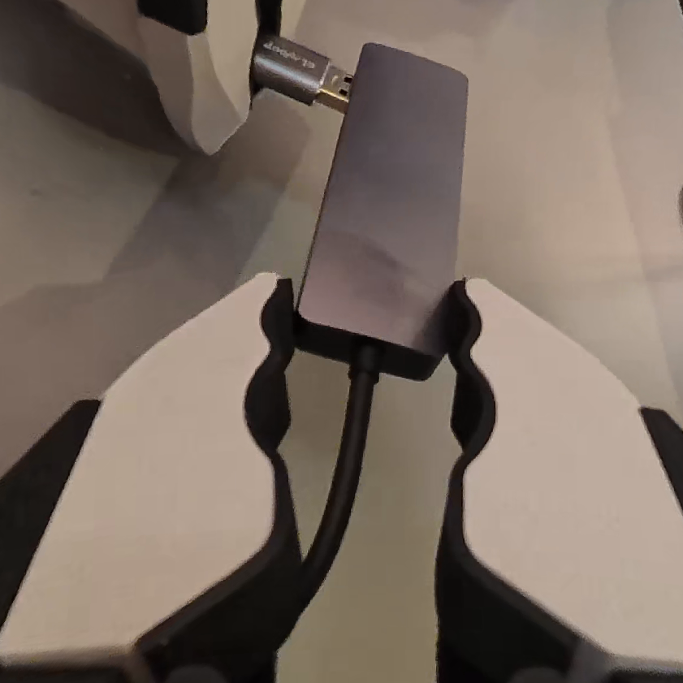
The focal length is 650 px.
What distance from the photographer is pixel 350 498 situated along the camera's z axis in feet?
0.39

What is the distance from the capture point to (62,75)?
18.0 cm

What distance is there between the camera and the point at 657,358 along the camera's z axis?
1.041 feet

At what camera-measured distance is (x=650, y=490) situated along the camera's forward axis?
0.256ft

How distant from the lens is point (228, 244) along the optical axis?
19.6cm
